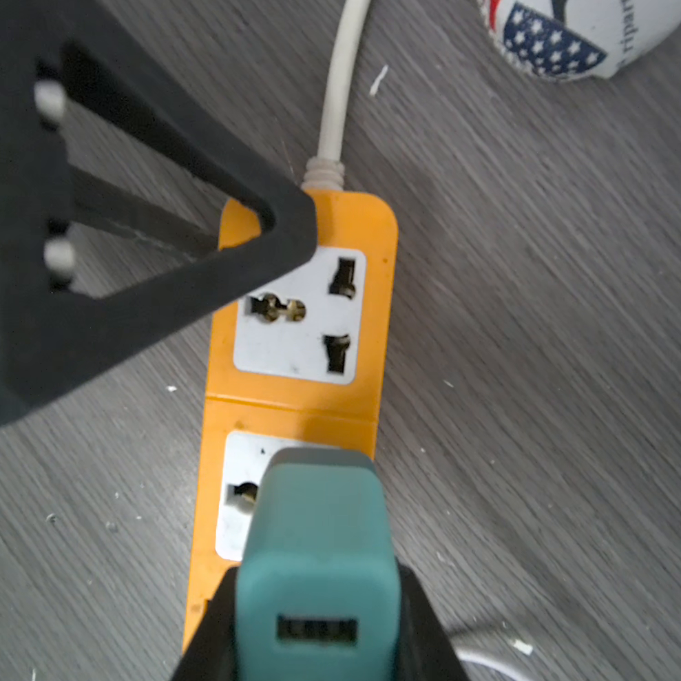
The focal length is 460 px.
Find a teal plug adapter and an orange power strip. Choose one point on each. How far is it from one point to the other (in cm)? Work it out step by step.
Teal plug adapter: pixel (311, 531), depth ≈ 7.9 cm
Orange power strip: pixel (297, 409), depth ≈ 12.8 cm
Gap across the image ≈ 1.2 cm
Depth gap = 12.8 - 7.9 = 4.9 cm
Straight-line distance = √(gap across the image² + depth gap²) = √(1.2² + 4.9²) = 5.0 cm
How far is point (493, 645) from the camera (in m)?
0.15
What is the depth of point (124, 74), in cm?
7.5
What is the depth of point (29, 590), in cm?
17.4
